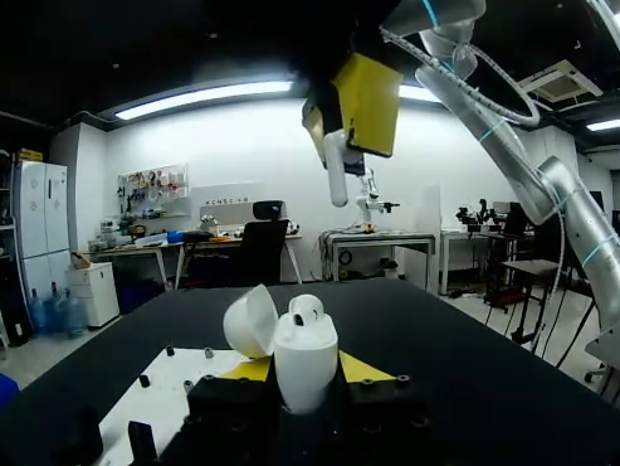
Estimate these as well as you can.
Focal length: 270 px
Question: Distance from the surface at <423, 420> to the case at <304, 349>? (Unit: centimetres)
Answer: Roughly 5.4cm in a straight line.

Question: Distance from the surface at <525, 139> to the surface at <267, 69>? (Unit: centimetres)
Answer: Roughly 409.9cm in a straight line.

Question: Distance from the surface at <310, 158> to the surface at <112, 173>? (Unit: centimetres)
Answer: Roughly 286.2cm in a straight line.

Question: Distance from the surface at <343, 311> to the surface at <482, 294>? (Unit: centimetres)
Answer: Roughly 298.3cm in a straight line.

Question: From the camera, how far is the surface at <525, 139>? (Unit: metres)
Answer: Roughly 3.149m from the viewpoint.

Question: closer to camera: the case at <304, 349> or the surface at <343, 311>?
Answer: It's the case at <304, 349>.

